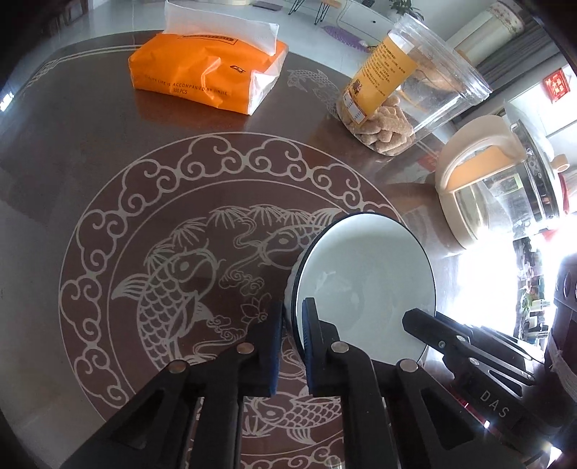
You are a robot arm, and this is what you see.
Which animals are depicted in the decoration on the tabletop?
The tabletop decoration depicts fish.

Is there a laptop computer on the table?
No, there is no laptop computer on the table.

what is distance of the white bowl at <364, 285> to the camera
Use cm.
About 15.6 centimetres.

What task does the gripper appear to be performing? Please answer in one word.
Grasping

